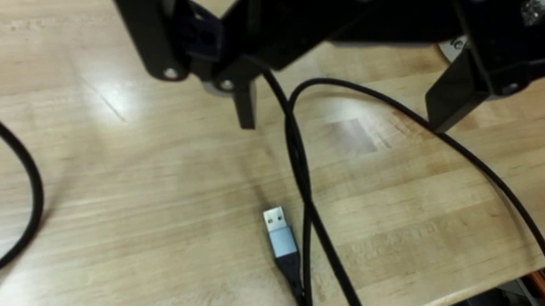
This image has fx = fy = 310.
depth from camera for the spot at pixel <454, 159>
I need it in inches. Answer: Around 8.9 in
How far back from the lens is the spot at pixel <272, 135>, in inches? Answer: Around 8.2 in
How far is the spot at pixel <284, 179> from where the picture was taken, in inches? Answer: Around 7.8 in
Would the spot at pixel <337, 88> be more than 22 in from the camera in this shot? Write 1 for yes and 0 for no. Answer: 0
